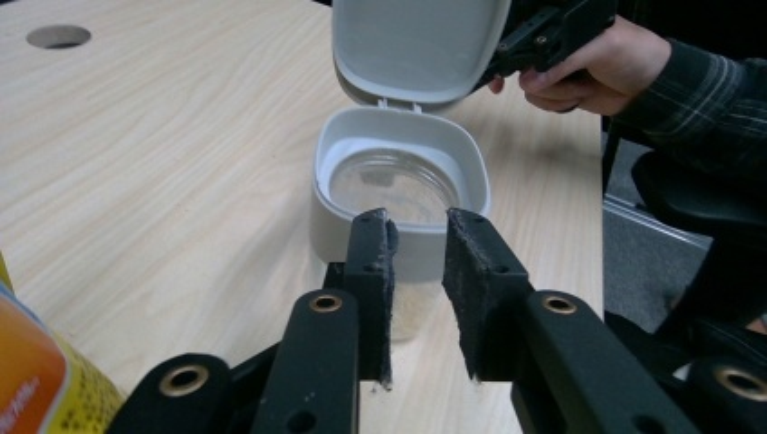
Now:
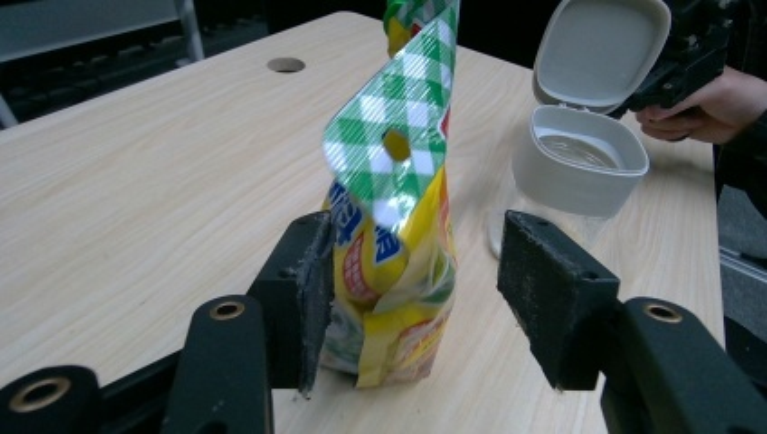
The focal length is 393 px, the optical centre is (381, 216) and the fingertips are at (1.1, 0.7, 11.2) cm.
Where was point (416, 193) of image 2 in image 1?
out of view
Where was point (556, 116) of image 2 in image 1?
[372, 122]
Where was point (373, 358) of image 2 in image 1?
out of view
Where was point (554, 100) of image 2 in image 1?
[369, 95]
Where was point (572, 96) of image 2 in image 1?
[396, 88]
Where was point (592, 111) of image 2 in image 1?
[424, 109]
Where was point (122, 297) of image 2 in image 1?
out of view
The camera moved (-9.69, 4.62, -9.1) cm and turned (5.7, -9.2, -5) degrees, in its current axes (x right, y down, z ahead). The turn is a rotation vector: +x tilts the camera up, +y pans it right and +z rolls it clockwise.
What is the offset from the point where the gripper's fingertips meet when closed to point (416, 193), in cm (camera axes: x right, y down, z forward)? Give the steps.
Same point in image 1: out of view, so can't triangulate
Estimated depth ≈ 9.7 cm
Right of the camera = (x - centre x) * depth / focal length = (416 - 381) * 9.7 / 393 = 0.9 cm
Down from the camera = (y - centre y) * depth / focal length = (193 - 216) * 9.7 / 393 = -0.6 cm
From the fingertips = (right, down, depth) - fingertips = (0.9, -0.6, 9.7) - (1.1, 0.7, 11.2) = (-0.2, -1.3, -1.5) cm
Between the fingers? maybe
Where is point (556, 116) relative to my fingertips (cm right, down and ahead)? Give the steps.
Same point in image 1: (372, 122)
Lens distortion: small
Corrected for the turn = (372, 122) rotated by (-5.7, 9.2, 5) degrees = (442, 164)
Disparity in x = 442 - 556 = -114 px
Pixels from centre = 442 - 381 = 61 px
Depth = (focal length * move right - pixels from centre * move ahead) / disparity = (393 * (-9.69) - 61 * (-9.1)) / (-114) = (-3808.17 - (-555.1)) / (-114) = -3253.07 / (-114) = 28.5 cm
Right of the camera = (x - centre x) * depth / focal length = (556 - 381) * 28.5 / 393 = 12.7 cm
Down from the camera = (y - centre y) * depth / focal length = (116 - 216) * 28.5 / 393 = -7.3 cm
From the fingertips = (right, down, depth) - fingertips = (12.7, -7.3, 28.5) - (1.1, 0.7, 11.2) = (11.6, -8.0, 17.3) cm
Between the fingers? no
